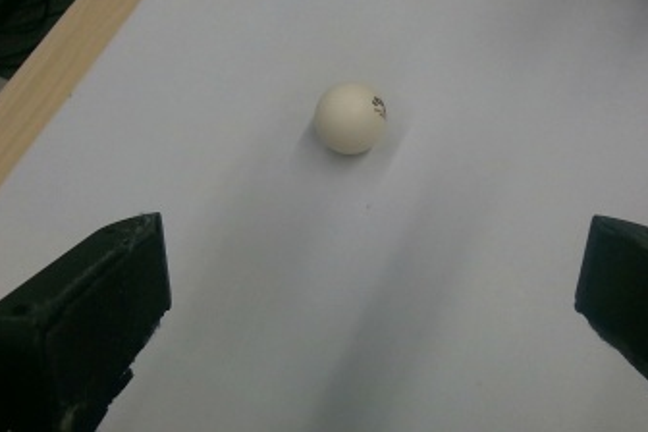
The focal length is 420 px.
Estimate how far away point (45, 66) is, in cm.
36.3
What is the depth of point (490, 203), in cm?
23.2
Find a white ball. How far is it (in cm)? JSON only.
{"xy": [351, 110], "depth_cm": 22.5}
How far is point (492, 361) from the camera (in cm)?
20.2
